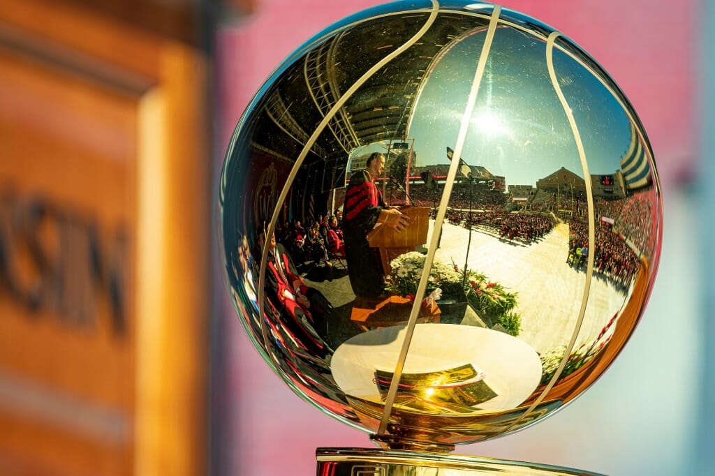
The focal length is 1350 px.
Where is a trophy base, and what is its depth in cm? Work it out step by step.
Position in the image: (424, 463)
Edge pixels: (318, 458), (596, 474)
Span in pixels = sqrt((596 - 318)^2 + (474 - 458)^2) = 278 px
Real span: about 16.0 cm
Depth = focal length * real span / span in pixels = 1350 * 16.0 / 278 = 77.7 cm
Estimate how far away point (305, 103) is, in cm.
79.5
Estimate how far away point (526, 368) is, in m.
0.787
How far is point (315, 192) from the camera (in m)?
0.773
